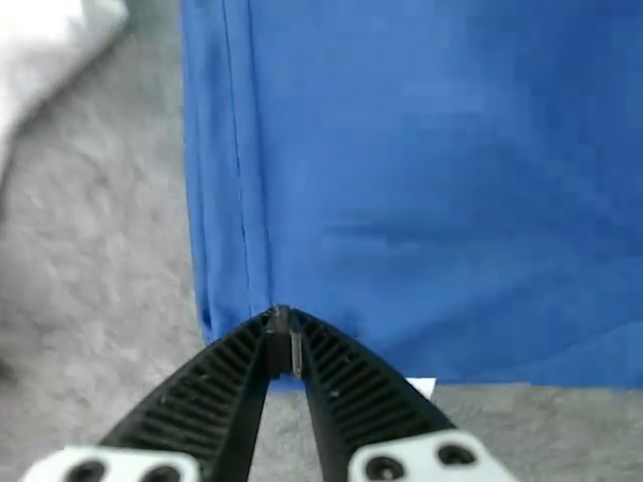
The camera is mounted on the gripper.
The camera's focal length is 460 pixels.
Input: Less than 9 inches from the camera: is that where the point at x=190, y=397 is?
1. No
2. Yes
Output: 2. Yes
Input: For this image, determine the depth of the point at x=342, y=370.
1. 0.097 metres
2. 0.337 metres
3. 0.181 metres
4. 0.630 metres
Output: 1. 0.097 metres
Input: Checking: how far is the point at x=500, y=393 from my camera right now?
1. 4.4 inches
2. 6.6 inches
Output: 2. 6.6 inches
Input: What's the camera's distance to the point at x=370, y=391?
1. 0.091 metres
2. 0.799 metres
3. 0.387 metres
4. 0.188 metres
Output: 1. 0.091 metres
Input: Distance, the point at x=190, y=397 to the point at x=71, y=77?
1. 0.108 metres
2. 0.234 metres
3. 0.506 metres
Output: 1. 0.108 metres
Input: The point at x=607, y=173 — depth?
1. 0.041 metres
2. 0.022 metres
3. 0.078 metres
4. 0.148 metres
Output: 4. 0.148 metres
